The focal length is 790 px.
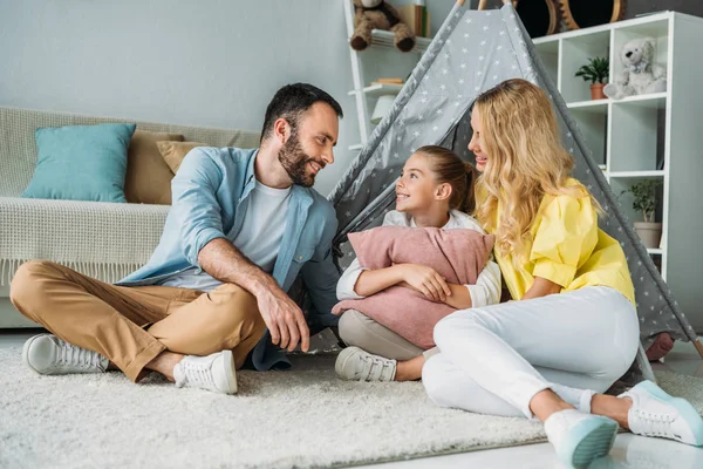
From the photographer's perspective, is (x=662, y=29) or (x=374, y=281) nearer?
(x=374, y=281)

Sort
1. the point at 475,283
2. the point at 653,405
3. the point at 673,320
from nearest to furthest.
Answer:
the point at 653,405 → the point at 475,283 → the point at 673,320

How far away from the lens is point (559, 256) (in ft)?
5.78

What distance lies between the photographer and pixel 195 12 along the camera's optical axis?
14.0 feet

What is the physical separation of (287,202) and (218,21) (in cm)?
256

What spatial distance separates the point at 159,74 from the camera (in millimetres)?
4145

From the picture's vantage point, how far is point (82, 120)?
3561 millimetres

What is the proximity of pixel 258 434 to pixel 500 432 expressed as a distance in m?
0.45

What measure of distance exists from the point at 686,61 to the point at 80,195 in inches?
110

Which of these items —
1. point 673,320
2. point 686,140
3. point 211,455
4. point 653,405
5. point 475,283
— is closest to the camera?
point 211,455

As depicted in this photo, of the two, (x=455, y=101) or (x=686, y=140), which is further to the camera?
(x=686, y=140)

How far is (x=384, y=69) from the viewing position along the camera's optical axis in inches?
196

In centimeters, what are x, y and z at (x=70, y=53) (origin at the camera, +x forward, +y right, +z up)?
(386, -136, 88)

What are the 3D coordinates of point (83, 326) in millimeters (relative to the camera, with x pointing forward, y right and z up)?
(1793, -604, -207)

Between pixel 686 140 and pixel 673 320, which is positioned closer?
pixel 673 320

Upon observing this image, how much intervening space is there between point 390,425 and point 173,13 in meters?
3.25

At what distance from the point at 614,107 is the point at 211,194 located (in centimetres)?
263

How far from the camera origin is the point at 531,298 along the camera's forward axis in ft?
5.76

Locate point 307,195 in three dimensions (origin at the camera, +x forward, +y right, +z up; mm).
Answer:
(2092, -116, 103)

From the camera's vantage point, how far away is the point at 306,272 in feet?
7.37

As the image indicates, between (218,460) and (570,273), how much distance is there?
2.98ft

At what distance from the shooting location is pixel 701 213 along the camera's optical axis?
378cm

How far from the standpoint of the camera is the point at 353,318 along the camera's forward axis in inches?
80.4
